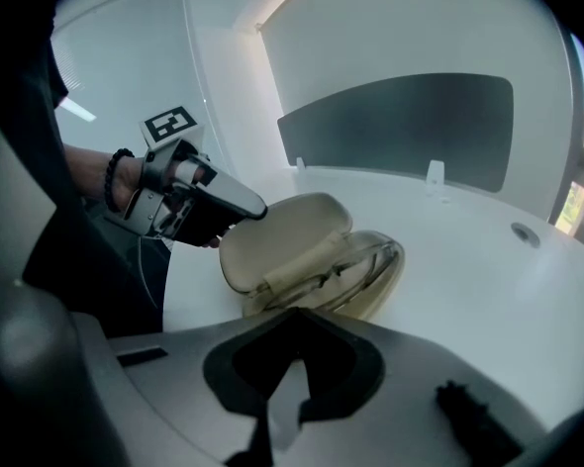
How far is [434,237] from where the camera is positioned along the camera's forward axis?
0.16 meters

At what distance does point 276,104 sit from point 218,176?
1018mm

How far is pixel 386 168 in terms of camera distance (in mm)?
357

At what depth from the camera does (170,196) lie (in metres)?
0.14

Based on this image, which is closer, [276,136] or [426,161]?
[426,161]

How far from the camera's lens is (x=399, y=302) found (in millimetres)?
119

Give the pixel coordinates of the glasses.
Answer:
[354,263]

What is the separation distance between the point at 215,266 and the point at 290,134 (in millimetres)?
626

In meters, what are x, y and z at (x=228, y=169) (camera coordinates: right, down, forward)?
(-0.385, -0.380, 0.821)

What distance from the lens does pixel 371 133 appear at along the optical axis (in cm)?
33.0

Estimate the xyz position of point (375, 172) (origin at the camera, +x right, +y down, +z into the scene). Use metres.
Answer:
(0.252, -0.185, 0.394)

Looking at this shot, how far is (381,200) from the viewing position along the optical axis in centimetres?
27.2

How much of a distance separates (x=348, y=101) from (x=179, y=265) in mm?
602

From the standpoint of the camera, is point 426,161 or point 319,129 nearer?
point 426,161

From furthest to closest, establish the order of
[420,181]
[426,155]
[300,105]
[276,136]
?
[276,136] > [300,105] > [420,181] > [426,155]

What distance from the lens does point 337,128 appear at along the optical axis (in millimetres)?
406

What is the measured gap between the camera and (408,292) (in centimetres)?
12.3

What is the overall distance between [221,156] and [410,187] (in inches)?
35.94
